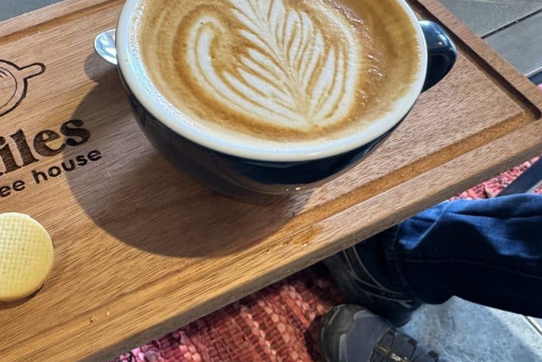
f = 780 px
**Question:** Checking: how far is the round yellow biscuit from my camera right now? Roughly is fine. Spell it out.
**Answer:** Twelve inches.

**Question:** How far away from the viewer does the navy blue ceramic cup sit? Roughly is fine. Spell it out.
**Answer:** Eleven inches.

